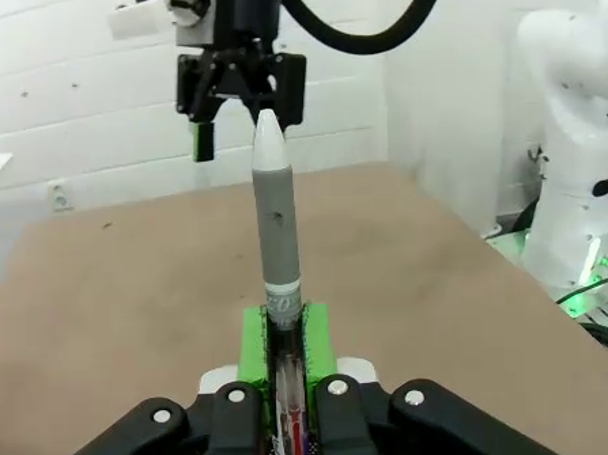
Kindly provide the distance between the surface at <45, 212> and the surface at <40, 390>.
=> 144.2 cm
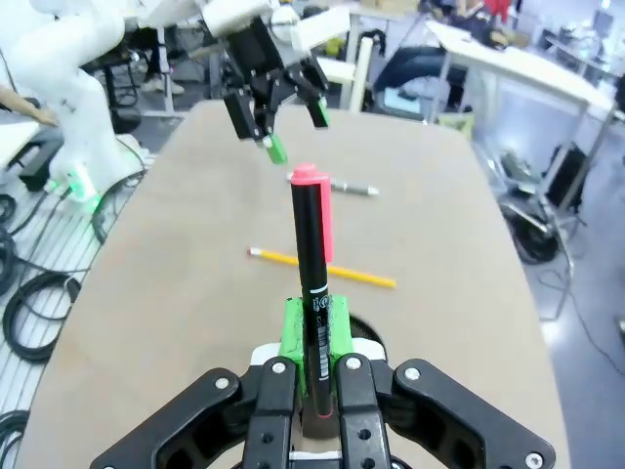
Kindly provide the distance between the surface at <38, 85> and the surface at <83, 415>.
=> 53.8 cm
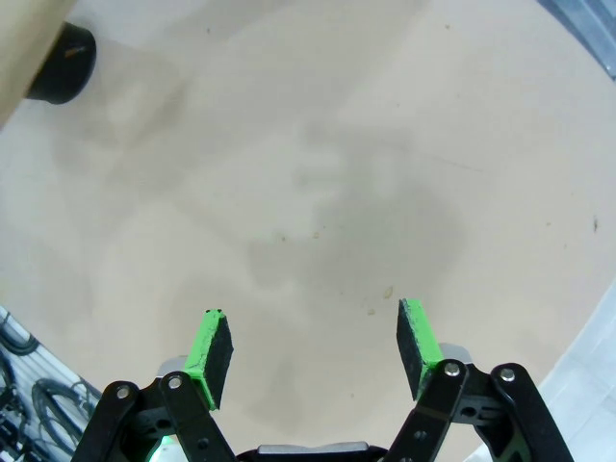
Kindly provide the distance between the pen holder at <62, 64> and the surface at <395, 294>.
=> 35.1 cm
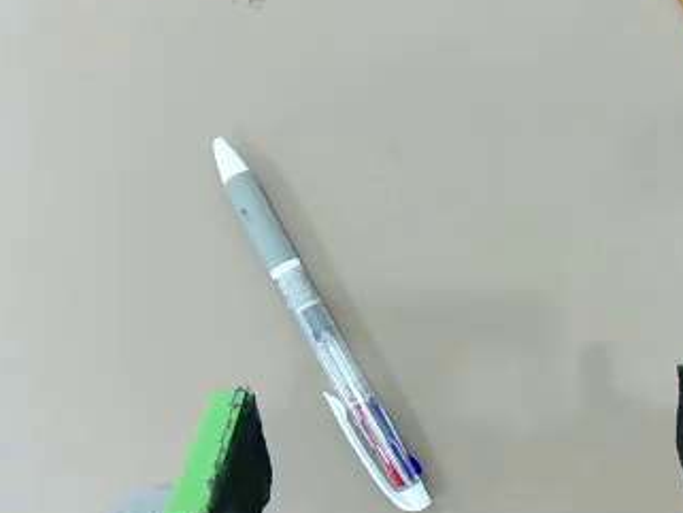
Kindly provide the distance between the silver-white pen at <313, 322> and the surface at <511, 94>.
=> 10.0 cm
